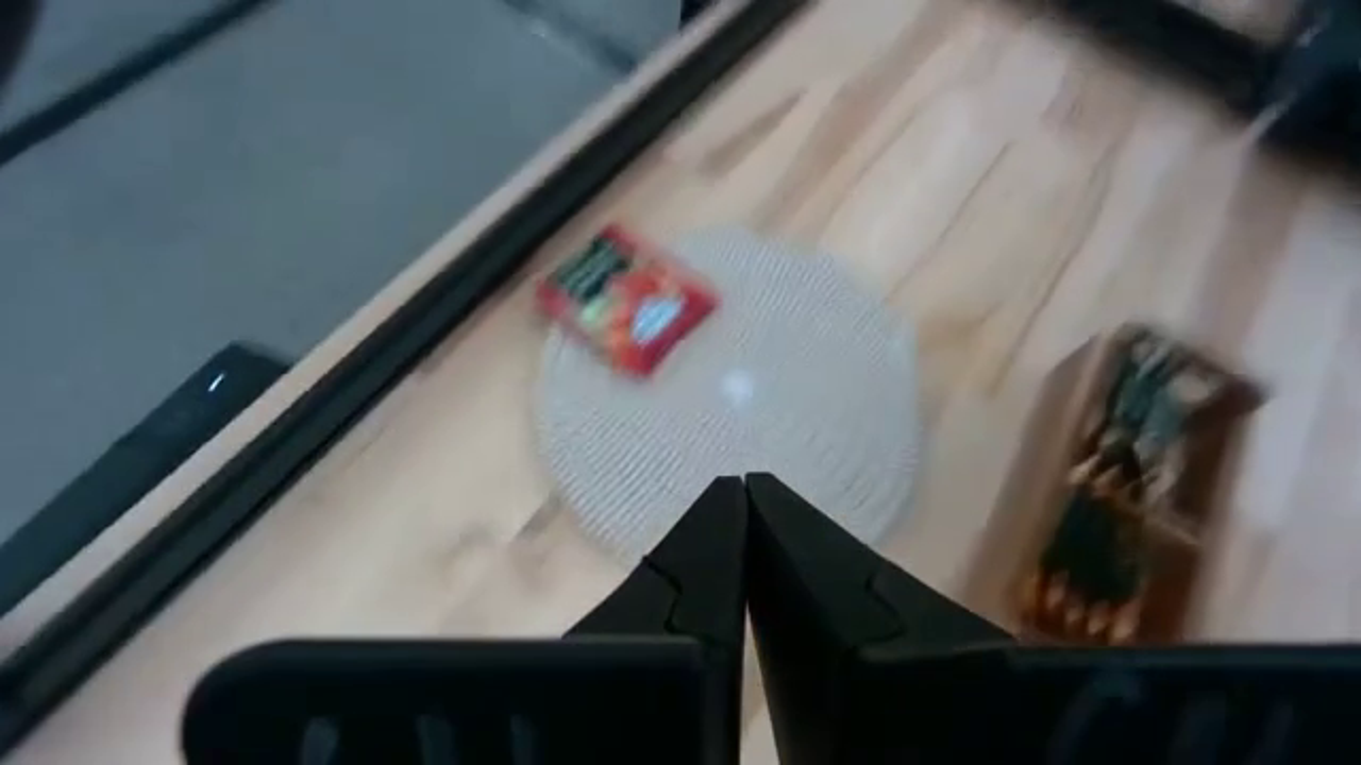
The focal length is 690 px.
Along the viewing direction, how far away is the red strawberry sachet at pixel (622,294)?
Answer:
Depth: 14.0 inches.
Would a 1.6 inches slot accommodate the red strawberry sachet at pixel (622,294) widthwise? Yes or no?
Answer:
No.
